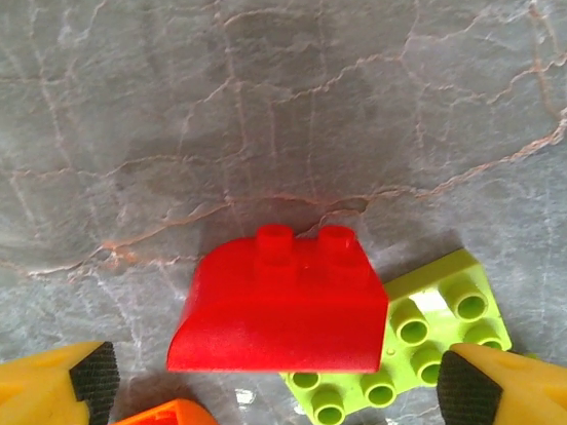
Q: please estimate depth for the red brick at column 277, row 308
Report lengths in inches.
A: approx. 3.3 inches
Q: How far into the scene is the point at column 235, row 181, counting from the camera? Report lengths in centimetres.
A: approx. 10.6 centimetres
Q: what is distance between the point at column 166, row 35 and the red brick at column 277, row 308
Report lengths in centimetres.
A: approx. 6.7 centimetres
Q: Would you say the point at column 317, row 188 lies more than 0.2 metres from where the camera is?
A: no
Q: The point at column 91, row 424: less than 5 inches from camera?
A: yes
